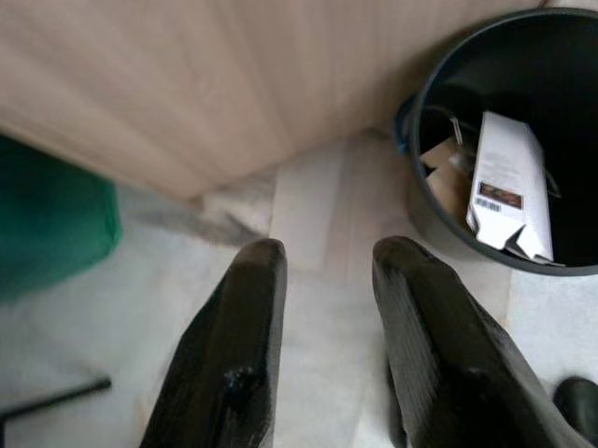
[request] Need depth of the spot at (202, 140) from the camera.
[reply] 47.4 cm
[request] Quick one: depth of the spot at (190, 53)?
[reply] 32.0 cm
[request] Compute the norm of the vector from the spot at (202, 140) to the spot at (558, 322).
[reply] 62.5 cm
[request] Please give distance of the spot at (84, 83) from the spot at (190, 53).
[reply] 8.9 cm
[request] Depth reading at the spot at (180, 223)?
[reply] 76.7 cm
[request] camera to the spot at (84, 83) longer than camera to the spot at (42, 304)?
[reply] no
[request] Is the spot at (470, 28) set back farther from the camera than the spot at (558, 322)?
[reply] no
